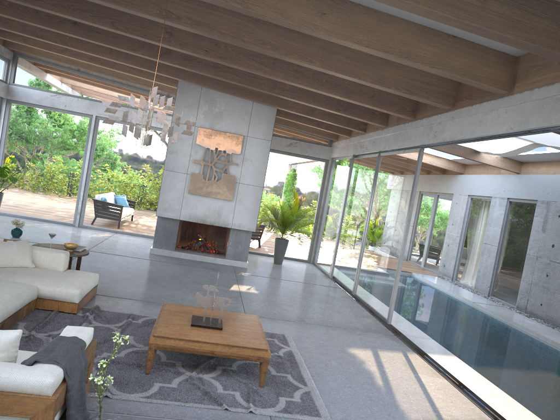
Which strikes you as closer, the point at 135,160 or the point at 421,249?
the point at 135,160

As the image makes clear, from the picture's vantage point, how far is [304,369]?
4.89m

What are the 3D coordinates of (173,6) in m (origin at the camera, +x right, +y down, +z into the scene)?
(-1.22, -2.34, 5.58)

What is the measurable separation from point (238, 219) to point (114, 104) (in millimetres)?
5882

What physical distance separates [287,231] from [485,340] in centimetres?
517

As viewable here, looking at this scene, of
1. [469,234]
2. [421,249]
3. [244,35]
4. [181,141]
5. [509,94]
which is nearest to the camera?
[509,94]

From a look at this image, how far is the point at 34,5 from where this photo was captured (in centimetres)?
646

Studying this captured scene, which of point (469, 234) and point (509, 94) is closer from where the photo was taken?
point (509, 94)

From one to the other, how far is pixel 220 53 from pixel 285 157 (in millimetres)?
5534

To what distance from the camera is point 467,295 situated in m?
11.7

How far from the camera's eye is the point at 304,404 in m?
4.08

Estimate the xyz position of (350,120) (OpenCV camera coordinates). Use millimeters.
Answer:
(1385, -1763, 9561)

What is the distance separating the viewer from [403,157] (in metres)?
7.92

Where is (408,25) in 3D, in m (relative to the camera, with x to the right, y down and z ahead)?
(1.26, -1.81, 4.78)

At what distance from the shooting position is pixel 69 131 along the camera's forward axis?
11450mm

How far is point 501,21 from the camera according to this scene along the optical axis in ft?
12.0

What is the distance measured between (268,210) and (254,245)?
3.12 ft

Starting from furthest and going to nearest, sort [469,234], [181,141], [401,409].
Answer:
[469,234] > [181,141] > [401,409]

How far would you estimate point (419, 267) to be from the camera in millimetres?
15543

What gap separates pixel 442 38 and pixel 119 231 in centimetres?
910

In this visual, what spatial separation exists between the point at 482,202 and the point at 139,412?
11642mm

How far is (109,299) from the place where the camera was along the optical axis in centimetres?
611

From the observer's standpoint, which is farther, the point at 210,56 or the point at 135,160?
the point at 135,160
